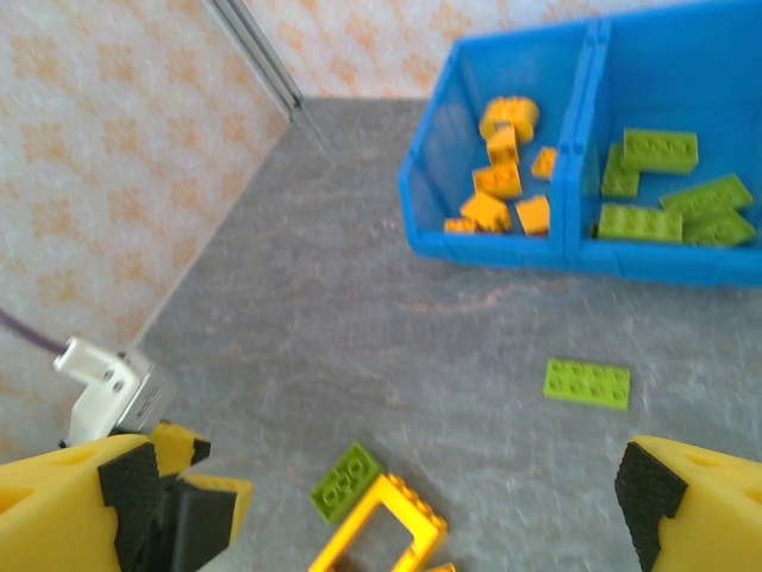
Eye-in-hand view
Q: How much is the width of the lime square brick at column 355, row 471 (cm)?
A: Around 3.6 cm across.
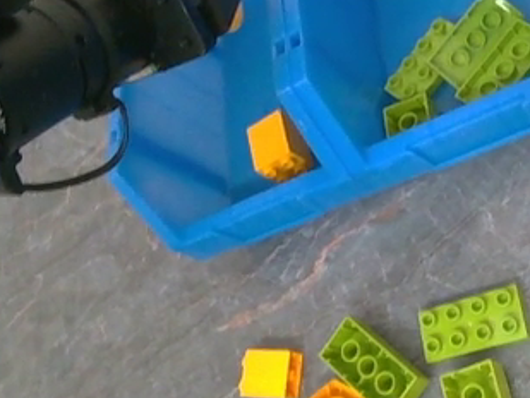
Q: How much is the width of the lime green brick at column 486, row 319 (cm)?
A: Around 3.2 cm across.
